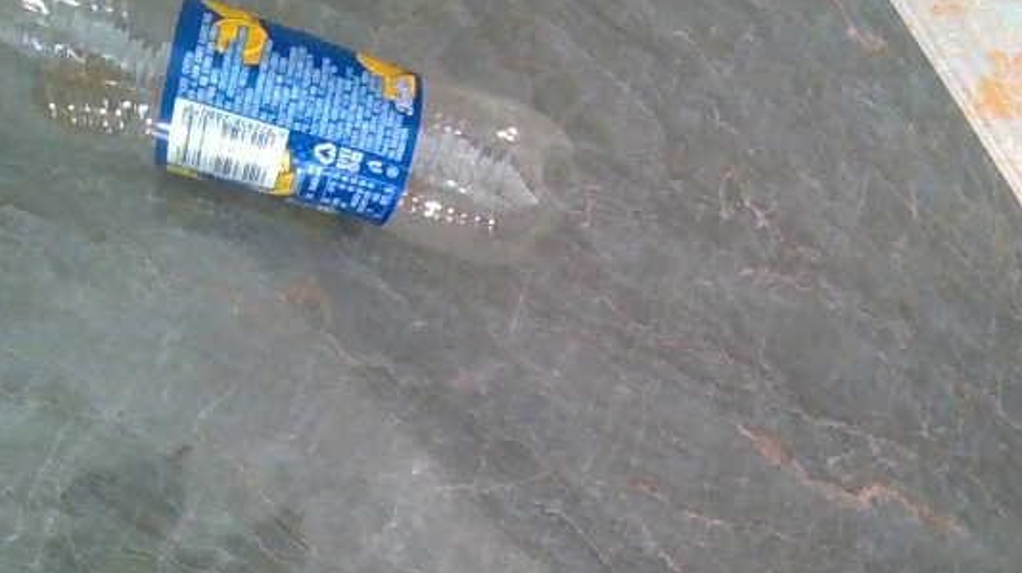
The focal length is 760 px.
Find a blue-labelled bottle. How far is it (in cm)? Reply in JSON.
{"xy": [81, 46], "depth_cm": 21.9}
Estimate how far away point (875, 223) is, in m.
0.458
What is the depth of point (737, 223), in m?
0.402
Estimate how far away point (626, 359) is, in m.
0.355
